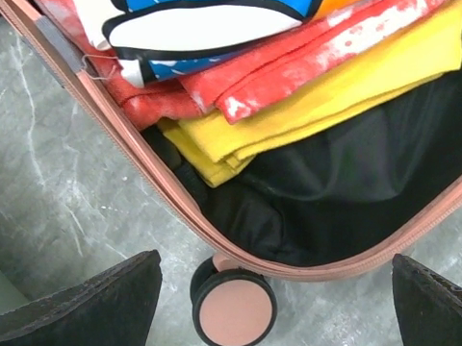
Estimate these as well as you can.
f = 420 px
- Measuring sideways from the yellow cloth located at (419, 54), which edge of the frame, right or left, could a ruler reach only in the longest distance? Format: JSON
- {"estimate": "left"}
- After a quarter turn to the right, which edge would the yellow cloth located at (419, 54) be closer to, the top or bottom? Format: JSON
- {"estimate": "bottom"}
